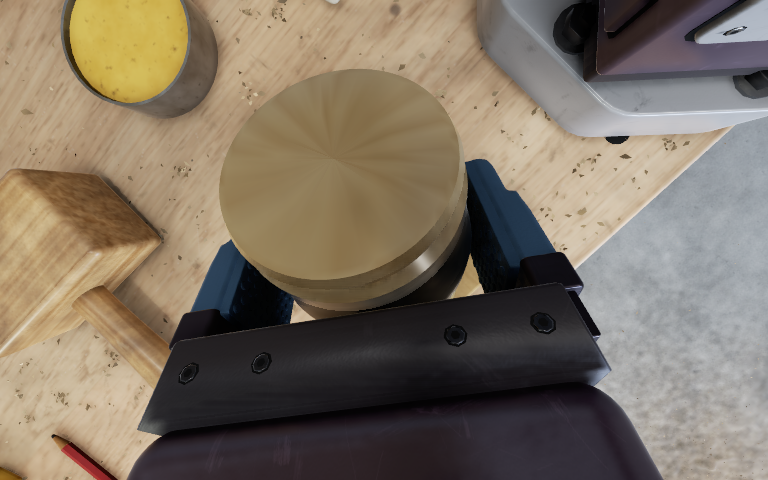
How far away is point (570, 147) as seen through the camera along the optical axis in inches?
8.23

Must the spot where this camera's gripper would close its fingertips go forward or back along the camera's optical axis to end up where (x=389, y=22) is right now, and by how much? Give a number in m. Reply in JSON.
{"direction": "forward", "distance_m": 0.079}

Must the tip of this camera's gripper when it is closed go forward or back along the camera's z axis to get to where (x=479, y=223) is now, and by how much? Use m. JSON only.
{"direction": "back", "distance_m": 0.031}

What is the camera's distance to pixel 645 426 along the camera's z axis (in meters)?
1.108

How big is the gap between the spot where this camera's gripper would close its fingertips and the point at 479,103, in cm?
14.1

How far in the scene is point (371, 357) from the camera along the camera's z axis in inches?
2.41

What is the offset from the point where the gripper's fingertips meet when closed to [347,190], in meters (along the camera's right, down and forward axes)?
(-0.003, -0.001, -0.061)

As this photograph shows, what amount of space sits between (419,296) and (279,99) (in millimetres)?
71

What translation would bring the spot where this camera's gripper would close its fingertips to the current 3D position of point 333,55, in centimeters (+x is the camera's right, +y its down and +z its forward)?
(-3.2, -12.5, 8.4)

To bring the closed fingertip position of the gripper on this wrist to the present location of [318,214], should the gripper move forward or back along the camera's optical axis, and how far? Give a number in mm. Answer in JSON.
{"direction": "back", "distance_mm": 63}

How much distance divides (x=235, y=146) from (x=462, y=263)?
8.0 centimetres

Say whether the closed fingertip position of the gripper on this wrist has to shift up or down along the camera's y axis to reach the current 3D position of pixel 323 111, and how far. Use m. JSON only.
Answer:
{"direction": "up", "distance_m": 0.024}

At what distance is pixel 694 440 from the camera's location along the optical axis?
1.102 metres

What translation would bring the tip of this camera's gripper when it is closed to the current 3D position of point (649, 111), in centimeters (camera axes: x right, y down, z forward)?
(15.3, -6.0, 3.0)

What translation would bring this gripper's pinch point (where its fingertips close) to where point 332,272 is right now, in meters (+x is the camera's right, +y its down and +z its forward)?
(-0.005, 0.018, -0.068)

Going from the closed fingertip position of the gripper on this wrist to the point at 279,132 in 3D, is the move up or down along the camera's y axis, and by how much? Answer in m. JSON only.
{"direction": "up", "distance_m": 0.018}

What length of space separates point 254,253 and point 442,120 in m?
0.056

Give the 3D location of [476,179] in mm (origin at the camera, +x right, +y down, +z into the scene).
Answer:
(33, -22, 104)

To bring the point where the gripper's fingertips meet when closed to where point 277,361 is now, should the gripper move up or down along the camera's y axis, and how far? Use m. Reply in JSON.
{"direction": "down", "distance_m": 0.038}

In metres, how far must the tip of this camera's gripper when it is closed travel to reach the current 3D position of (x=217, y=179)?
0.166
